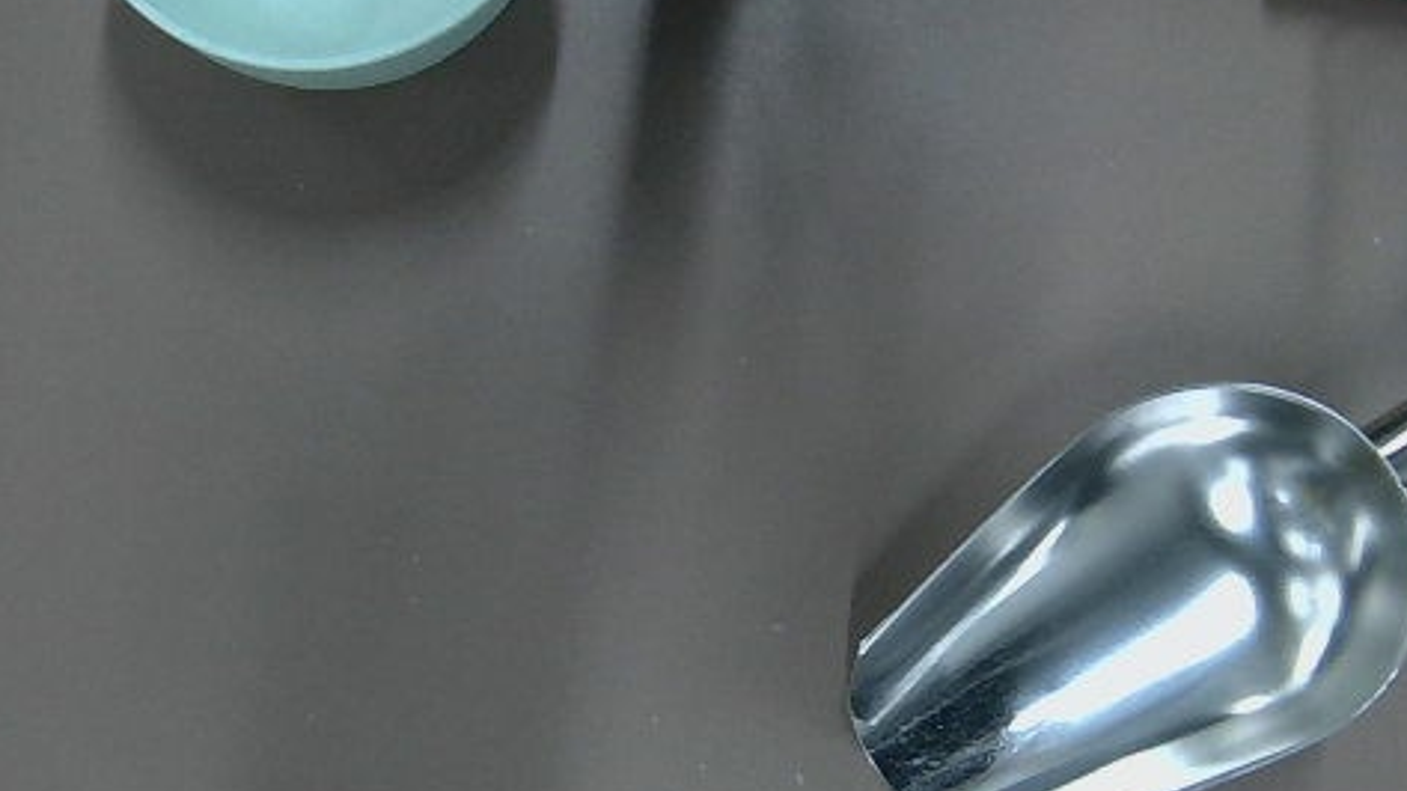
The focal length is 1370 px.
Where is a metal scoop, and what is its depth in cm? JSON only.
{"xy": [1194, 599], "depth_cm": 36.0}
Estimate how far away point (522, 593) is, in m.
0.392
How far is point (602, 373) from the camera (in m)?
0.396
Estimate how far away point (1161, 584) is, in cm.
36.1
